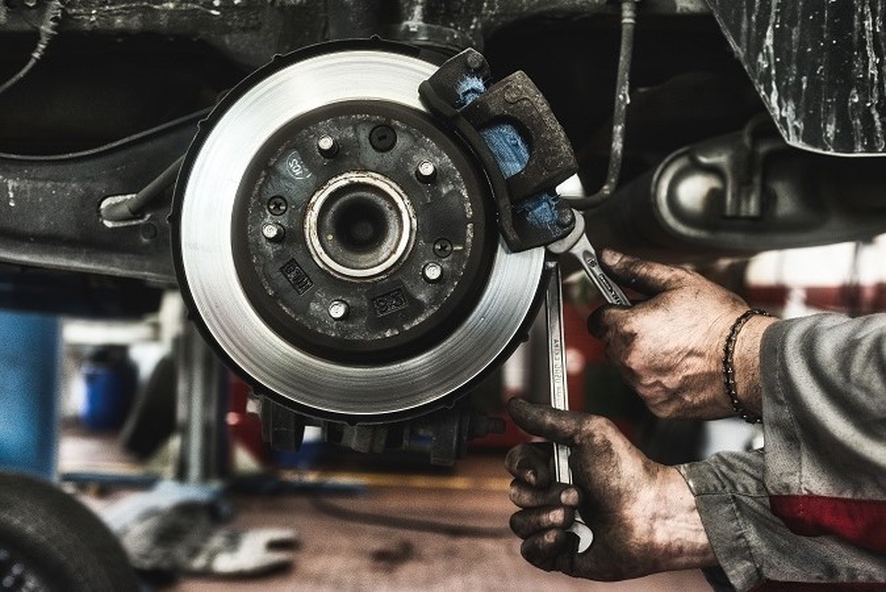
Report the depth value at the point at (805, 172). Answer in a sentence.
The z-distance from the camera to the point at (805, 172) is 127.8 cm.
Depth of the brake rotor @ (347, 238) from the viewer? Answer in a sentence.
From the lens, the brake rotor @ (347, 238) is about 100.7 cm away.
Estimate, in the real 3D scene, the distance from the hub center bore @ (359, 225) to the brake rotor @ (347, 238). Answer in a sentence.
The vector from the hub center bore @ (359, 225) to the brake rotor @ (347, 238) has a length of 1.5 cm.
